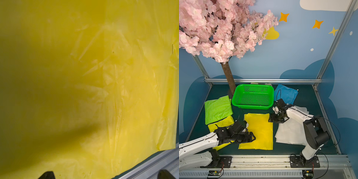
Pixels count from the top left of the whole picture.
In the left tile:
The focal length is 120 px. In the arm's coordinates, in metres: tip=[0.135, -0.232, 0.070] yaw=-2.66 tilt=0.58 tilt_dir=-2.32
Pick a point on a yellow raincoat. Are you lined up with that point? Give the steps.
Yellow raincoat: at (66, 68)
Where the gripper would land: (84, 132)
Error right in the image ≈ -0.013 m
Error up in the image ≈ 0.066 m
Image right, in the arm's axes = (cos(yaw), sin(yaw)) = (cos(-2.66), sin(-2.66)) = (-0.886, -0.463)
Image up, in the arm's axes = (-sin(yaw), cos(yaw)) = (0.463, -0.886)
Move = error right * image right + error up * image up = -0.013 * (-0.886, -0.463) + 0.066 * (0.463, -0.886) = (0.042, -0.052) m
Goal = tip + move = (0.135, -0.232) + (0.042, -0.052) = (0.177, -0.284) m
Distance to move = sqrt(0.042^2 + (-0.052)^2) = 0.067 m
Lined up (within 0.02 m)? 0.067 >= 0.02, so no
